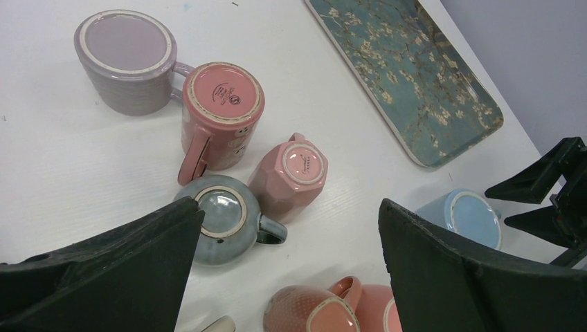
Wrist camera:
**Question:** From the camera's perspective, if the gripper moves sideways to knock the patterned pink mug at [223, 91] aside, is the gripper side closest to the patterned pink mug at [223, 91] its right or left? Format: JSON
**Answer:** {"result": "left"}

**Question:** Suppose a light puff of air blows the blue mug at [459, 212] slightly toward the camera's left. Do the blue mug at [459, 212] and the grey-blue mug at [237, 226] end up closer together or further apart? Format: JSON
**Answer:** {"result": "closer together"}

**Question:** Would choosing the grey-blue mug at [237, 226] be an error if the request was for whichever of the grey-blue mug at [237, 226] and the blue mug at [459, 212] is further left in the image? Format: JSON
**Answer:** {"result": "no"}

**Question:** If you swept your gaze across the photo from one side edge to the other, which edge, left or right, should you start from to reach the lilac mug at [125, 44] as early as possible? Format: JSON
**Answer:** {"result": "left"}

**Question:** If the patterned pink mug at [223, 91] and the lilac mug at [125, 44] swapped places, would the patterned pink mug at [223, 91] end up farther right in the picture? Format: JSON
**Answer:** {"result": "no"}

